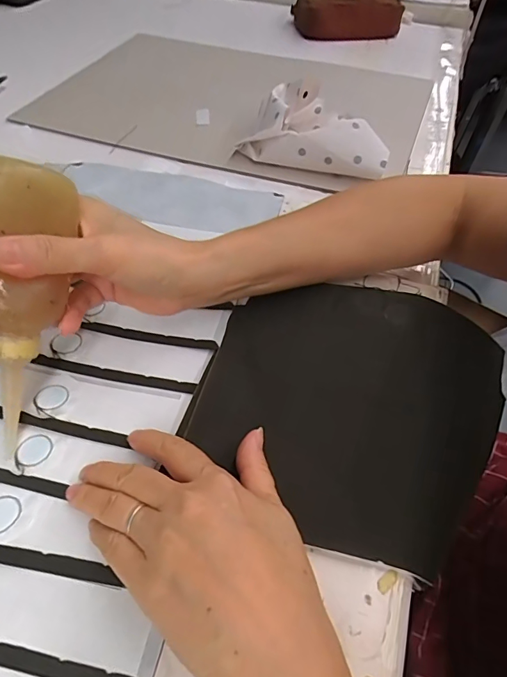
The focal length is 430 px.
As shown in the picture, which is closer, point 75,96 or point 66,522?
point 66,522

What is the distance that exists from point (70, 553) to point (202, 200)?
347mm

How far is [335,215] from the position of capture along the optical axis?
0.321 meters

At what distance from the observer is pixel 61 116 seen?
1.976 ft

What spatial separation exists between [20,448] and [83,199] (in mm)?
169

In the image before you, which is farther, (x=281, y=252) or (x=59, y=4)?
(x=59, y=4)

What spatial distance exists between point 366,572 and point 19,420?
239 mm

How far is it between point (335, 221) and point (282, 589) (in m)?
0.242

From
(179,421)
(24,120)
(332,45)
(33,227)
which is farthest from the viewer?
(332,45)

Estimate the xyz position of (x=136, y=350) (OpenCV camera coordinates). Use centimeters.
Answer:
(-9.1, 0.9, 33.3)

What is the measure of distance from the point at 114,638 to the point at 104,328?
8.27 inches

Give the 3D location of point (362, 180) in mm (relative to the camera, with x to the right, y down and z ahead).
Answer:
(129, -187, 504)

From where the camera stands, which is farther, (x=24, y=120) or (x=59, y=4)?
(x=59, y=4)

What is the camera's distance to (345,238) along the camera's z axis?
31.5 cm

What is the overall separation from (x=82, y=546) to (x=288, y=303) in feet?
0.703

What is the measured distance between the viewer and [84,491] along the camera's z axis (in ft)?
0.818

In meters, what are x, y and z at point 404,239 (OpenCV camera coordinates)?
(0.118, -0.077, 0.333)

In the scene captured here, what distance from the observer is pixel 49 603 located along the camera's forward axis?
0.744 feet

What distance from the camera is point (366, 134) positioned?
491 mm

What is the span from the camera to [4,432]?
11.18 inches

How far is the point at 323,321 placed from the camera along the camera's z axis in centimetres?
32.8

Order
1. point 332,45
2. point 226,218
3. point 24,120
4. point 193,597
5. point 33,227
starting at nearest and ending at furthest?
1. point 193,597
2. point 33,227
3. point 226,218
4. point 24,120
5. point 332,45

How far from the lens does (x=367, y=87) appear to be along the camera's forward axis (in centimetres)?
74.9
